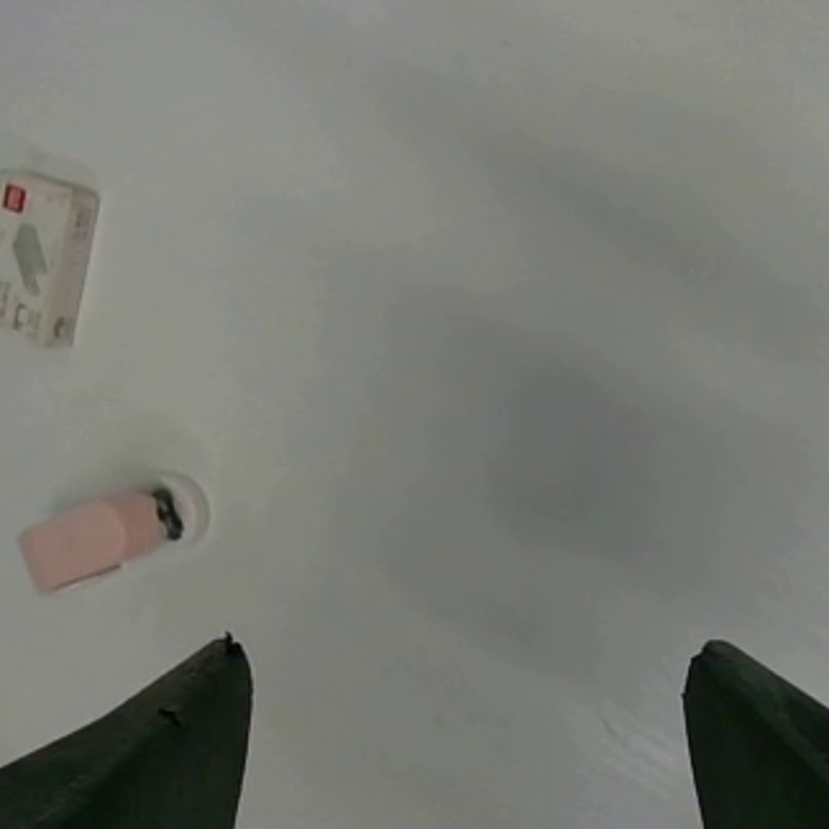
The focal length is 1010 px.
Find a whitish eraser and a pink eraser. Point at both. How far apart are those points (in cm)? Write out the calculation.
Whitish eraser: pixel (44, 213), depth ≈ 33.9 cm
Pink eraser: pixel (95, 538), depth ≈ 32.6 cm
Difference across the image ≈ 11.2 cm
Depth difference = 33.9 - 32.6 = 1.3 cm
Total distance = √(difference across the image² + depth difference²) = √(11.2² + 1.3²) = 11.3 cm
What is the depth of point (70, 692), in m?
0.387
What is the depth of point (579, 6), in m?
0.284
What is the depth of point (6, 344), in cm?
36.9
